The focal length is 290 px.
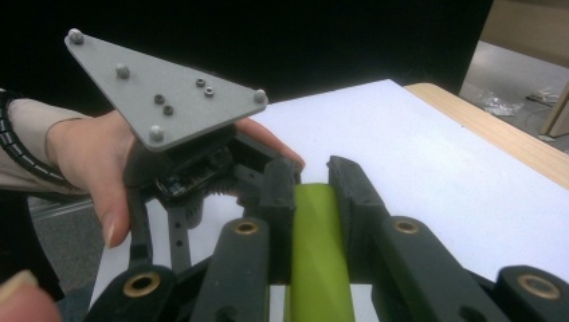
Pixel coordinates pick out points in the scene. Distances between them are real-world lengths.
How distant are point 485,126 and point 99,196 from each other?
52.8cm

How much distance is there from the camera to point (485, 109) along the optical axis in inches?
66.77

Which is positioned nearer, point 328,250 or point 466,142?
point 328,250

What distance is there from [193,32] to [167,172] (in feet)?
2.725

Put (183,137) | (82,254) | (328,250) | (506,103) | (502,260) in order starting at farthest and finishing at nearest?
(506,103)
(82,254)
(502,260)
(183,137)
(328,250)

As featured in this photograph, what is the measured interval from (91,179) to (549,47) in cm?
191.8

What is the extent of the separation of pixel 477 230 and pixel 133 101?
1.059 feet

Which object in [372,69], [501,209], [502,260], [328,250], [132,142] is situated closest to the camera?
[328,250]

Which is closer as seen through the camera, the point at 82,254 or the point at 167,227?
the point at 167,227

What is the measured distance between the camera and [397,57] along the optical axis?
1.307 meters

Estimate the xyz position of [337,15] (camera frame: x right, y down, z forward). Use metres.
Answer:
(0.193, -0.530, 1.055)

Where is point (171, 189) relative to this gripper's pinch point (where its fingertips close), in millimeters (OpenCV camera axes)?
(-73, 10, 52)

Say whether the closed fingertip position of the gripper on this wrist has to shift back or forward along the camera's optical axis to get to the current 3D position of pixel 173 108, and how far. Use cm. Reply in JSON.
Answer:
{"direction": "forward", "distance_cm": 2.5}

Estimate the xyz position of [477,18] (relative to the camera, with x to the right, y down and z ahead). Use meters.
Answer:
(0.769, -0.571, 1.154)

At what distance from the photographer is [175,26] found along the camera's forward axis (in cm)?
83.4

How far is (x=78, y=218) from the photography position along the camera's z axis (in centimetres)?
124.7

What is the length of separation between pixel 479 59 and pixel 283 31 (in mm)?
2019

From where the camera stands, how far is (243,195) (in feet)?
0.624

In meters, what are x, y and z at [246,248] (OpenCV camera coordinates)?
(-0.008, 0.019, 0.062)

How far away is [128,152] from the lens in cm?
16.9

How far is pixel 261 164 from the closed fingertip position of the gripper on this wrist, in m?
0.092

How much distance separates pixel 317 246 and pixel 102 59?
0.127 metres

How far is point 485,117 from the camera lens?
48.9 cm

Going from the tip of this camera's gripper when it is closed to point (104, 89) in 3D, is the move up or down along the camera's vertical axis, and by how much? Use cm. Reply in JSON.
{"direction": "up", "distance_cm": 3.9}

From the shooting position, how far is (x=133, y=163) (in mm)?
162

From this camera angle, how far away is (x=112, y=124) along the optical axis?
0.619 ft

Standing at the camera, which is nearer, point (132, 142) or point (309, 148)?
point (132, 142)
